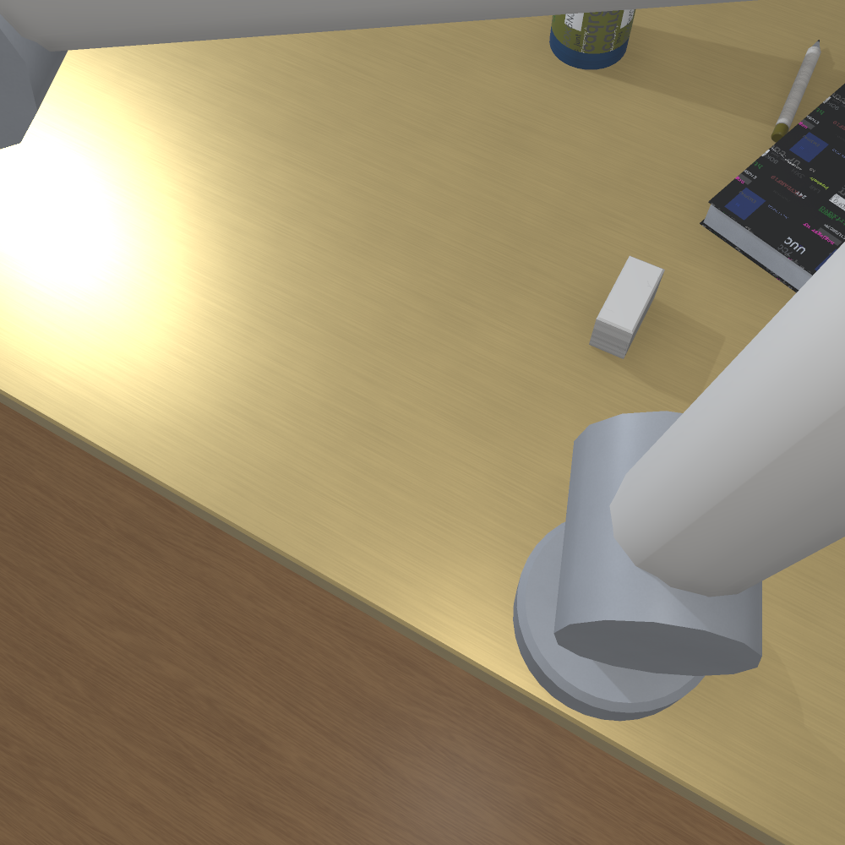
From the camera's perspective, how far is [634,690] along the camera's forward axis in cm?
43.2

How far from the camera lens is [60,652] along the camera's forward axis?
121.3 cm

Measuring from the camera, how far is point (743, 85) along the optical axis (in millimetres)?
663

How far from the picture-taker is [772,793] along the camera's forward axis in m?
0.442

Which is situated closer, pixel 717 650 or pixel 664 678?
pixel 717 650

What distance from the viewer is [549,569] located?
46.0 cm

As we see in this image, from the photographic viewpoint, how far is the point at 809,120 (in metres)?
0.615

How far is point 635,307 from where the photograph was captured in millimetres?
537

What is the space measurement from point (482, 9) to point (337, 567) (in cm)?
37.2

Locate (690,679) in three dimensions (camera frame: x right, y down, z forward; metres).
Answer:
(0.132, 0.127, 0.434)

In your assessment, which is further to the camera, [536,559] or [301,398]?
[301,398]

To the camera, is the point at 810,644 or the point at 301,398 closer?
the point at 810,644

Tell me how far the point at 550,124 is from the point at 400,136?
111mm

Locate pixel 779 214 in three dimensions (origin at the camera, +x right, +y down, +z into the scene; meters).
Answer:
(0.234, -0.137, 0.578)

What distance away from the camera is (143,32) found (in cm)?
21.4

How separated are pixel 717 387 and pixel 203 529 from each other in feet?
3.660

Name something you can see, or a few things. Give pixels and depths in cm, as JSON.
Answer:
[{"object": "block", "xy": [626, 307], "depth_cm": 53.7}]

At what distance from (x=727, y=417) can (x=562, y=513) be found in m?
0.264
